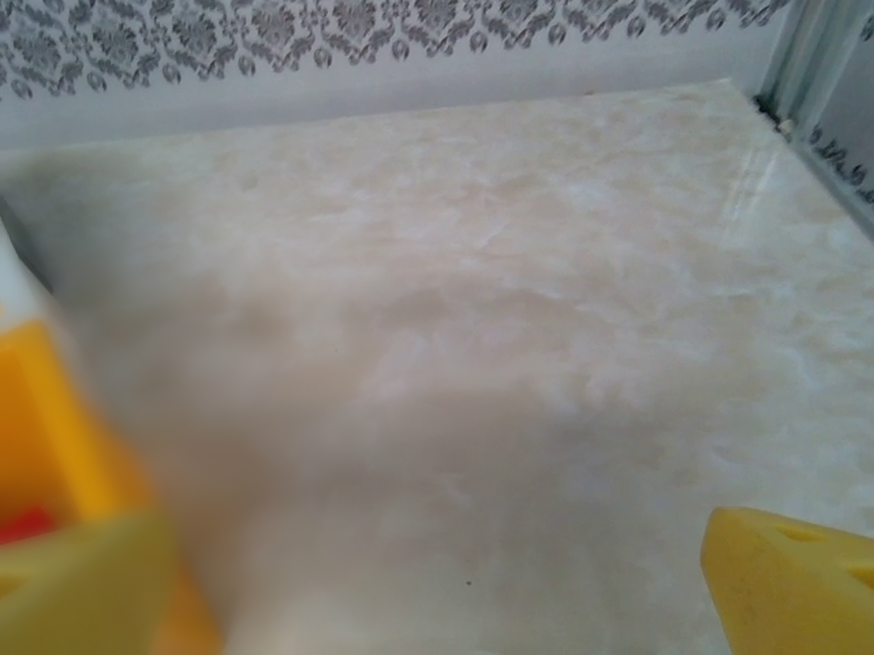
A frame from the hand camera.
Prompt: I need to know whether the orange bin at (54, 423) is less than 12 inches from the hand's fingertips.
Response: yep

